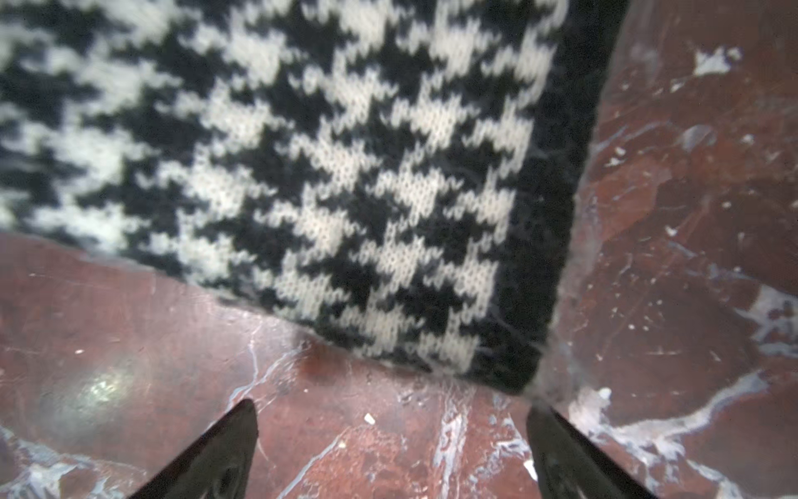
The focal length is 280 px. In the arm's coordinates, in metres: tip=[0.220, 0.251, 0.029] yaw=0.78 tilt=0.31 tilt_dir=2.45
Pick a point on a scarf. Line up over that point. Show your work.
Scarf: at (346, 172)
Going straight down, the gripper lands at: (393, 373)
Offset right in the image ≈ -0.015 m
Offset up in the image ≈ 0.074 m
Image right, in the arm's axes = (cos(yaw), sin(yaw)) = (cos(0.78), sin(0.78)) = (0.711, 0.703)
Image up, in the arm's axes = (-sin(yaw), cos(yaw)) = (-0.703, 0.711)
Move = offset right × image right + offset up × image up = -0.015 × (0.711, 0.703) + 0.074 × (-0.703, 0.711) = (-0.063, 0.042) m
New position = tip + move = (0.220, 0.251) + (-0.063, 0.042) = (0.157, 0.293) m
Distance to move = √((-0.063)² + 0.042²) = 0.076 m
Already lined up (within 0.02 m)? 0.076 ≥ 0.02, so no
